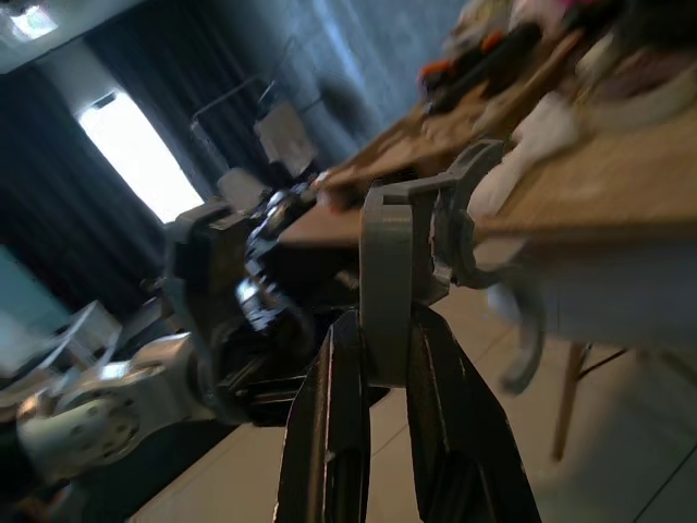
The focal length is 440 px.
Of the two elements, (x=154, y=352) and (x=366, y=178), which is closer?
(x=154, y=352)

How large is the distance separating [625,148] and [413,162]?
210 mm

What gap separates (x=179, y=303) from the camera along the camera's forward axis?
0.225 metres

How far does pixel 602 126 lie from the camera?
1.270 feet

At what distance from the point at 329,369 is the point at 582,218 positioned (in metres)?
0.296

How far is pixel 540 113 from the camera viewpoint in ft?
1.349

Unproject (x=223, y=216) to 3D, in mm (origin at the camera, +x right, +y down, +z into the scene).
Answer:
(-65, -21, 235)

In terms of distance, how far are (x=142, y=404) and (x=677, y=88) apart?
18.89 inches

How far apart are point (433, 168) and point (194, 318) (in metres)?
0.336

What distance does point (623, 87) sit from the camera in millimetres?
407

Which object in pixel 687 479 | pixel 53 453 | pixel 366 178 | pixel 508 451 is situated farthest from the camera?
pixel 687 479

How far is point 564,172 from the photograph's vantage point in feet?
1.211

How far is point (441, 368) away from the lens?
7.7 cm

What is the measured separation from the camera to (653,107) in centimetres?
37.3

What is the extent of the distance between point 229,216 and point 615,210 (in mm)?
255

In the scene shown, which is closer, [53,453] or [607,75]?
[53,453]

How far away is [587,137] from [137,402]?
0.421 metres

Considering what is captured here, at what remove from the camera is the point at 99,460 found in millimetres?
266

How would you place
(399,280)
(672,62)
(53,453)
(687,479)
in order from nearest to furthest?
(399,280)
(53,453)
(672,62)
(687,479)

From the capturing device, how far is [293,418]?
2.90 inches

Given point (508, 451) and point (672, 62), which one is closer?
point (508, 451)

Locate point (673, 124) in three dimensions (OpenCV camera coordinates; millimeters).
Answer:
(258, -103, 343)

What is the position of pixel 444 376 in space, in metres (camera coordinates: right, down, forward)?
(0.017, 0.021, 0.076)
